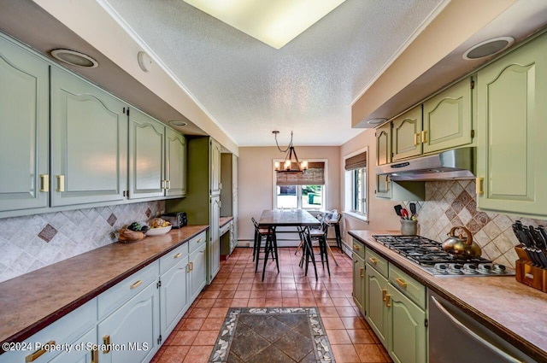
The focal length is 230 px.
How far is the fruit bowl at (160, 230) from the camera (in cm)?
255.7
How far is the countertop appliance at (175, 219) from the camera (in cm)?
301.4
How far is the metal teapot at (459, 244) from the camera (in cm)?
164.3
